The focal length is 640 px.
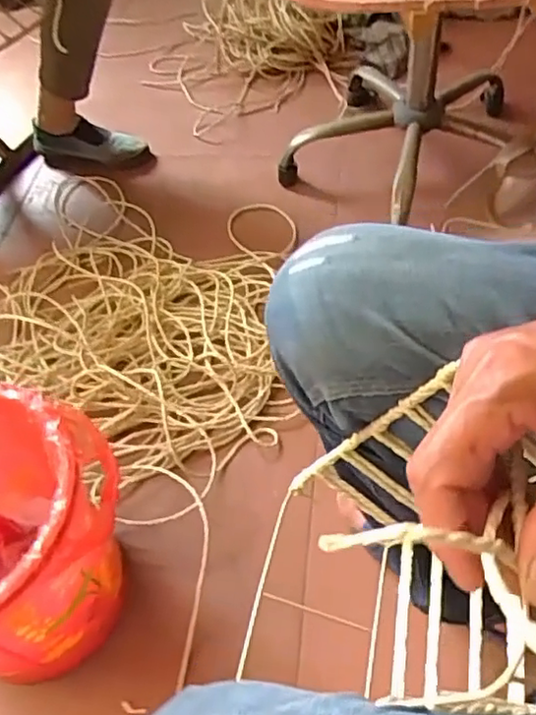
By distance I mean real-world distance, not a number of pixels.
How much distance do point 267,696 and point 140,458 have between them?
1.939 feet

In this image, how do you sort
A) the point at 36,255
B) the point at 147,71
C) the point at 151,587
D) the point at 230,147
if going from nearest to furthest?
1. the point at 151,587
2. the point at 36,255
3. the point at 230,147
4. the point at 147,71

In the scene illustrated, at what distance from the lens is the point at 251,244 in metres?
1.07

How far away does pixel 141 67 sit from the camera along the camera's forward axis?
1.43 meters

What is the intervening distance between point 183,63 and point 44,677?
1.24 m

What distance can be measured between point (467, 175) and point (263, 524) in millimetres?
706

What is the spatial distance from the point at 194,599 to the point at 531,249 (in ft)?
1.82

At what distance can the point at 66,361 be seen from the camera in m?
0.92

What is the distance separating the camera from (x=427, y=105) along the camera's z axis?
1086 mm

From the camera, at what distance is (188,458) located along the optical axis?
0.83m

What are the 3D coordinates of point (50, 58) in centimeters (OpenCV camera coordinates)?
(-35.3, -48.8, 108.4)

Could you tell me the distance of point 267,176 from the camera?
1187mm

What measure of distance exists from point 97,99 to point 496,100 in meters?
0.79

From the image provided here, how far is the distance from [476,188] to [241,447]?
0.58m

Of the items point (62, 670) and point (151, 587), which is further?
point (151, 587)

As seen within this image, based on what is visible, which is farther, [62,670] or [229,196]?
[229,196]

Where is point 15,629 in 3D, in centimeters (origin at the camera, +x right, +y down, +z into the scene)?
(-22.3, 24.2, 57.5)

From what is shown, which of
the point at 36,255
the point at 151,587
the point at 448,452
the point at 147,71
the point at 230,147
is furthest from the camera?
the point at 147,71

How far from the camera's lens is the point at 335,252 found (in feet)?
1.27

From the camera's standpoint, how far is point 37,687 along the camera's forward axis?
68.4 cm

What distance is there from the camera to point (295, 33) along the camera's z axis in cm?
132.9

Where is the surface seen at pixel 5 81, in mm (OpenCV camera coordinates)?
(-548, -579, 1399)
